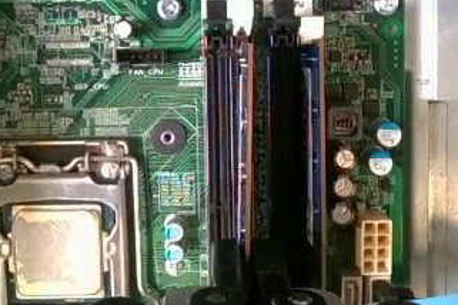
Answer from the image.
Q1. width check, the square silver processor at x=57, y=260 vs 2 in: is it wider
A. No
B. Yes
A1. A. No

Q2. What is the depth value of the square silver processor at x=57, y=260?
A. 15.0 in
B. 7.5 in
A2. B. 7.5 in

